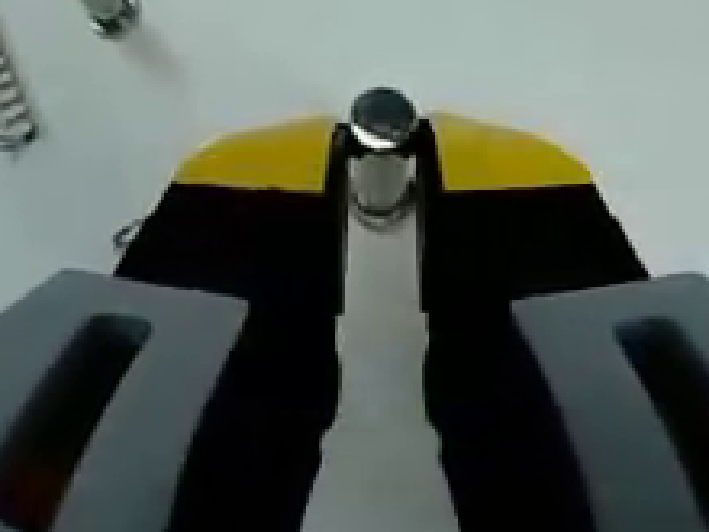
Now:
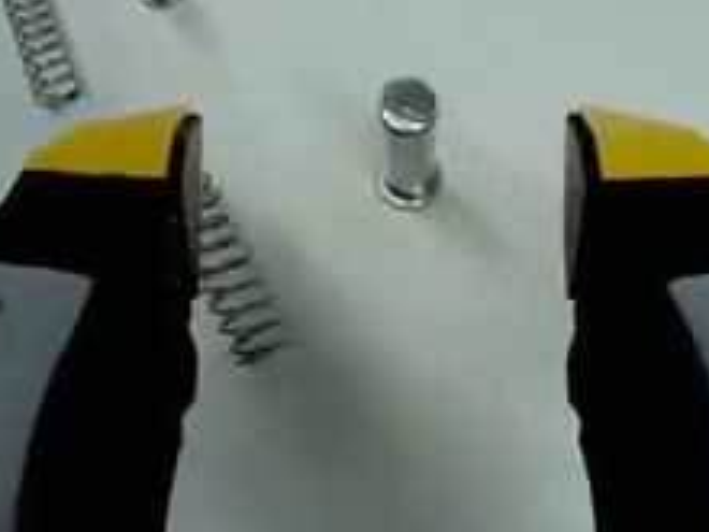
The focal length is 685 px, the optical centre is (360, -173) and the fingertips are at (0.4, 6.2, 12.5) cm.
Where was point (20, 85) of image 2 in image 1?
out of view
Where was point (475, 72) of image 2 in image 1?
[446, 73]
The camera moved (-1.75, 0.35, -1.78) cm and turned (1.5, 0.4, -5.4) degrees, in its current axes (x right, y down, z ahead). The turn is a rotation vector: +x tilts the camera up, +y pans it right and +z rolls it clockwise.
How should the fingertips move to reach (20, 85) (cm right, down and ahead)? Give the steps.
In image 1: out of view, so can't triangulate
Depth by eye ~ 18.2 cm
Right of the camera ~ -10.5 cm
Down from the camera ~ 8.0 cm
Offset = (right, down, depth) - fingertips = (-10.5, 8.0, 18.2) - (0.4, 6.2, 12.5) = (-10.9, 1.8, 5.7) cm
Between the fingers? no
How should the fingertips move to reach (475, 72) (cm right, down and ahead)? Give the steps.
In image 1: (446, 73)
Lens distortion: significant, but it mostly cancels in the depth
Without the rotation = (446, 73) rotated by (-1.5, -0.4, 5.4) degrees = (417, 100)
Disparity in x = 417 - 475 = -58 px
Pixels from centre = 417 - 360 = 57 px
Depth = (focal length * move right - pixels from centre * move ahead) / disparity = (685 * (-1.75) - 57 * (-1.78)) / (-58) = (-1198.75 - (-101.46)) / (-58) = -1097.29 / (-58) = 18.9 cm
Right of the camera ~ 3.4 cm
Down from the camera ~ 7.2 cm
Offset = (right, down, depth) - fingertips = (3.4, 7.2, 18.9) - (0.4, 6.2, 12.5) = (3.0, 1.0, 6.4) cm
Between the fingers? no
